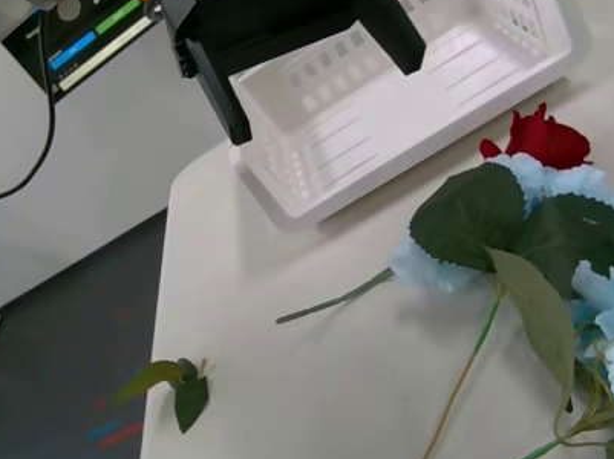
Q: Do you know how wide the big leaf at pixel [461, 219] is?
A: about 2.7 inches
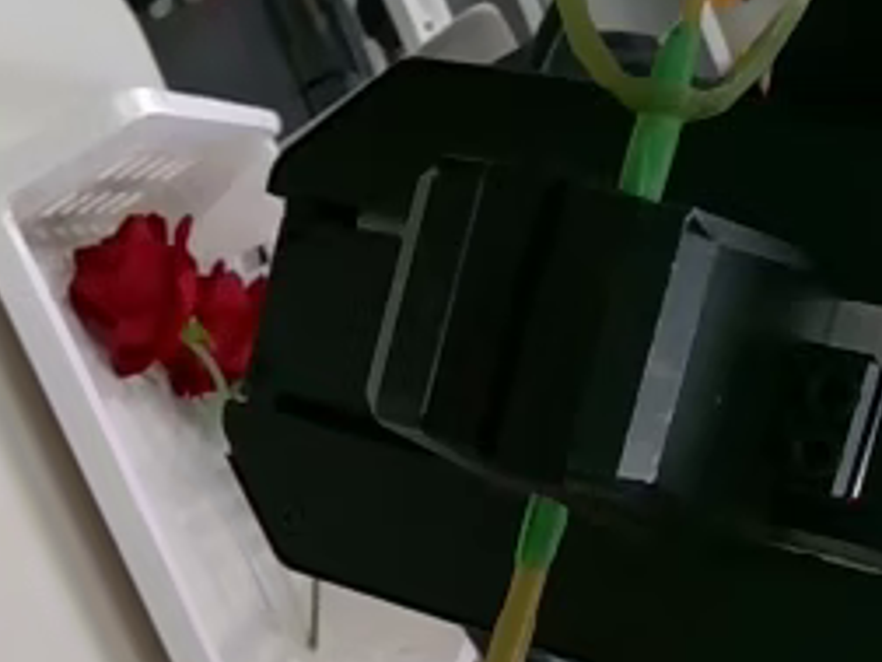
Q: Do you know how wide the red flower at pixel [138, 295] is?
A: about 2.7 inches
